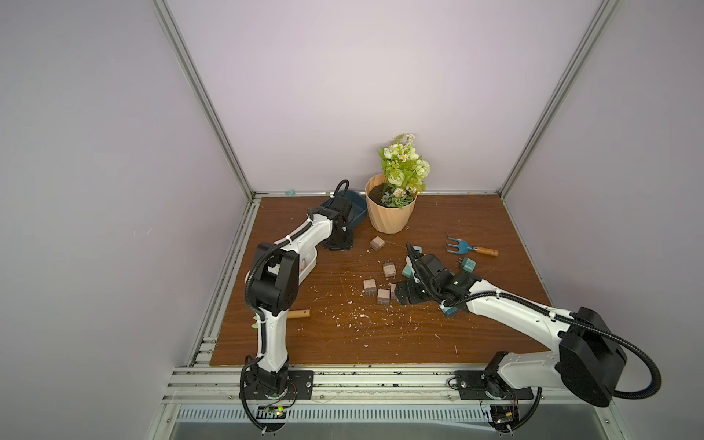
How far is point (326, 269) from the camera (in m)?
1.00
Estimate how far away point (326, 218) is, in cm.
69.8
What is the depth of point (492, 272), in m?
0.98
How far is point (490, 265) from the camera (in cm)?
99.7
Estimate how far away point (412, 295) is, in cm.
74.7
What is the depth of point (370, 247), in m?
1.03
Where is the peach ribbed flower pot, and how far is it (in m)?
(387, 219), 0.991 m
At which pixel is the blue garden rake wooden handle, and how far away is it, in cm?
(464, 247), 104.7 cm
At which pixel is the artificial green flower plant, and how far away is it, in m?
(406, 172), 0.919 m
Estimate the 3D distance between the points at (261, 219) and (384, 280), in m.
0.60
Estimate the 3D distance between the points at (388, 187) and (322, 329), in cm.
54.8
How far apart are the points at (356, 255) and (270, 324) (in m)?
0.50
